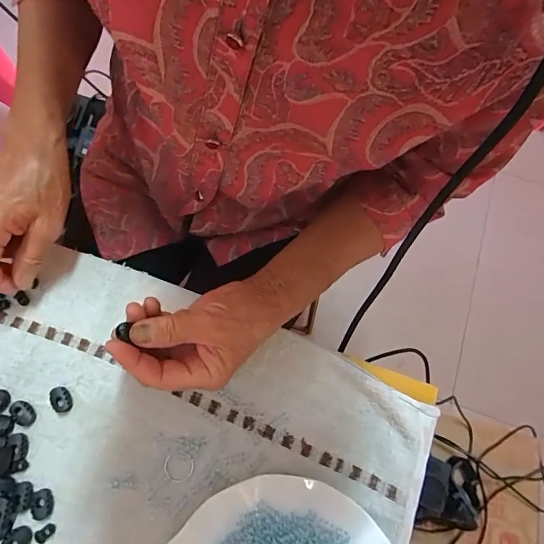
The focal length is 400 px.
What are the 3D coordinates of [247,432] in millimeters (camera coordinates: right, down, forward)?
(-22, 139, 344)

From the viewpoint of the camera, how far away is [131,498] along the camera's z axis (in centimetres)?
31.9

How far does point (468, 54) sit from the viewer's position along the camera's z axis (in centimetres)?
22.8

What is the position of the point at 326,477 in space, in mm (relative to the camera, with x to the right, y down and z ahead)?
(44, 171, 336)

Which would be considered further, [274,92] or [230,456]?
[230,456]

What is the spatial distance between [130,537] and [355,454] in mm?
197

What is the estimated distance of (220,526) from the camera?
1.005ft

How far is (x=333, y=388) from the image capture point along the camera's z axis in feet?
1.20

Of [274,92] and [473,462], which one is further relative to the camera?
[473,462]

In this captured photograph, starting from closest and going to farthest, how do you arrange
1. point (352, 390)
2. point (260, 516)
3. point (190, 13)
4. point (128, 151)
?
point (190, 13) < point (260, 516) < point (352, 390) < point (128, 151)

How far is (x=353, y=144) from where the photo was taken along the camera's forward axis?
0.29m

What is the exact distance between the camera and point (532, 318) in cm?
143.3

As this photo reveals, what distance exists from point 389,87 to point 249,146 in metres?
0.12

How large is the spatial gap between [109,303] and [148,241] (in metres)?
0.12

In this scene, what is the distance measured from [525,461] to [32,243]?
28.64 inches

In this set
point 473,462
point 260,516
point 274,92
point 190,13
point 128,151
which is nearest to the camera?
point 190,13

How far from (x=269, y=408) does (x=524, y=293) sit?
1.38 meters

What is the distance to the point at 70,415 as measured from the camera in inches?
13.20

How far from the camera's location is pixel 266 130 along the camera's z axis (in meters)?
0.32

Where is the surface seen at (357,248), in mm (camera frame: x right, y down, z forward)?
(76, -21, 373)

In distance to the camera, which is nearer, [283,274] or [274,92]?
[274,92]

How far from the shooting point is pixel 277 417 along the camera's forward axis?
0.35 metres

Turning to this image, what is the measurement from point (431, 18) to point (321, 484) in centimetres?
32.6
